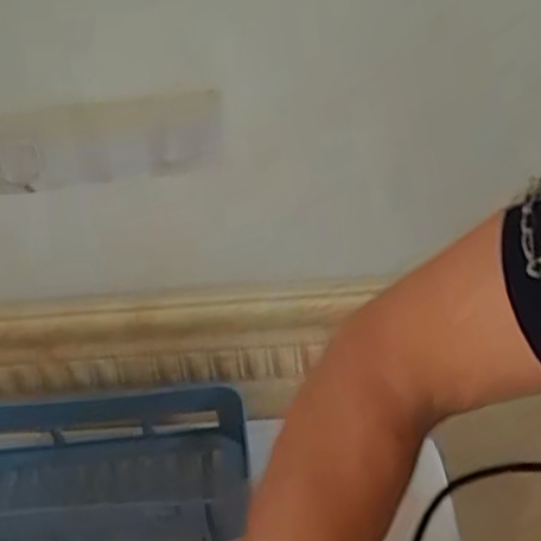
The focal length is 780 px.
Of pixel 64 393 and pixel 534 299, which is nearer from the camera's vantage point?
pixel 534 299

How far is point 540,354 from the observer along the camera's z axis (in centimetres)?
32.7

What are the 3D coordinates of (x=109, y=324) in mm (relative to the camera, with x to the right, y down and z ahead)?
(-141, 47, 676)

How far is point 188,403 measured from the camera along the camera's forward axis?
0.68 metres

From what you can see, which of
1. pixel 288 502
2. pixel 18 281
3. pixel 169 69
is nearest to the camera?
pixel 288 502

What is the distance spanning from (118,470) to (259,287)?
208mm

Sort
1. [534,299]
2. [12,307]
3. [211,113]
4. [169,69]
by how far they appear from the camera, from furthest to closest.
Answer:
[12,307] → [211,113] → [169,69] → [534,299]

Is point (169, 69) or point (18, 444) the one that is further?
point (18, 444)

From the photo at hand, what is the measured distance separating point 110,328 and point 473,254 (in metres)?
0.41

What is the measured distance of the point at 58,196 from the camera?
628mm

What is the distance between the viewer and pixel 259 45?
523 millimetres

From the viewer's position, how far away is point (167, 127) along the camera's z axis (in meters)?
0.56

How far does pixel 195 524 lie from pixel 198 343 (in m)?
0.16

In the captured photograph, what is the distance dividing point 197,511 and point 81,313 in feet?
0.66

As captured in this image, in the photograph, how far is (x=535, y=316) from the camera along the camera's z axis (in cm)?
32.1

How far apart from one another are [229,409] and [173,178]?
21.4 centimetres

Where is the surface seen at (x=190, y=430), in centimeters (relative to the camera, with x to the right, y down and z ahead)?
(-7.3, 14.5, 70.1)

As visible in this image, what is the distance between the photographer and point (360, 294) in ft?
2.23

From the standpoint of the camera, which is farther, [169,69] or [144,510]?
[144,510]

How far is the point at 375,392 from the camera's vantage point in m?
0.36

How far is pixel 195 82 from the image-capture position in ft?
1.72

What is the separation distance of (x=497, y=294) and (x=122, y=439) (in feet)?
1.49

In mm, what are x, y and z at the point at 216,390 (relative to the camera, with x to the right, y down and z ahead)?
(-46, 104, 667)
